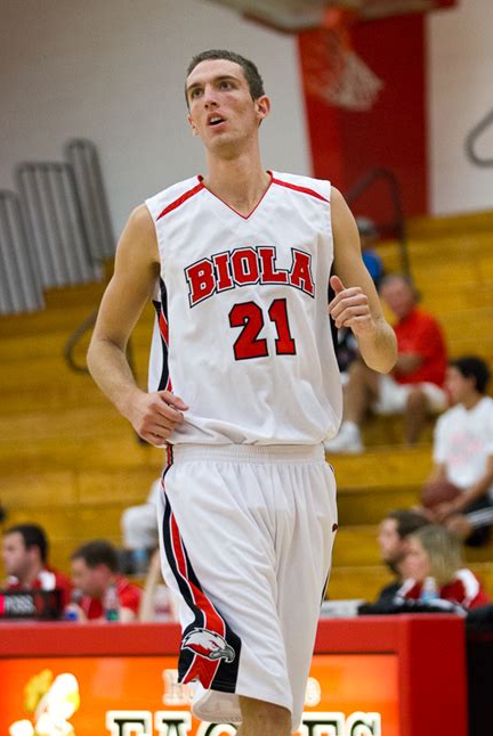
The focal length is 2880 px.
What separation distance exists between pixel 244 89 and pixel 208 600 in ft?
4.46

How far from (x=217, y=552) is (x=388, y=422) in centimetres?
1435

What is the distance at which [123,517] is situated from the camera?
2044 centimetres

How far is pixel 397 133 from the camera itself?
87.0 ft

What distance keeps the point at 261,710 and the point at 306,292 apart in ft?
3.67

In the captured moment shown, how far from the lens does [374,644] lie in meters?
9.27

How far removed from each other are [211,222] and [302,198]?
0.30 m

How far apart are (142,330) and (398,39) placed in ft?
11.8

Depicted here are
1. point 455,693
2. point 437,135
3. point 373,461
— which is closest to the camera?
point 455,693

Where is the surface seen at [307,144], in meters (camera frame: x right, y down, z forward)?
(0.58, -2.12, 27.18)

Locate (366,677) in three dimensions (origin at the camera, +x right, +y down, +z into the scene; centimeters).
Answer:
(39, 100, 929)

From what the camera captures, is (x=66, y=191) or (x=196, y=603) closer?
(x=196, y=603)

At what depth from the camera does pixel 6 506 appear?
915 inches

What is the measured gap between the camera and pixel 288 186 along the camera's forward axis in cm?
749

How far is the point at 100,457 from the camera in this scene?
901 inches

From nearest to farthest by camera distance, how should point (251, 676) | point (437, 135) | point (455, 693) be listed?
point (251, 676), point (455, 693), point (437, 135)

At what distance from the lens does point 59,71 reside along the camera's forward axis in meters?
30.6

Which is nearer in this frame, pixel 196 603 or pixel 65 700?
pixel 196 603

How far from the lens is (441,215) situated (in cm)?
2647

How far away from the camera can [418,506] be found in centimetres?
1876

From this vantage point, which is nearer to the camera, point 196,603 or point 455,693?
point 196,603

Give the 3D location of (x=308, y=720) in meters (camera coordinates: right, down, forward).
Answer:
(0.20, 1.15, 9.35)

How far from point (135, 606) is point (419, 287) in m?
9.53
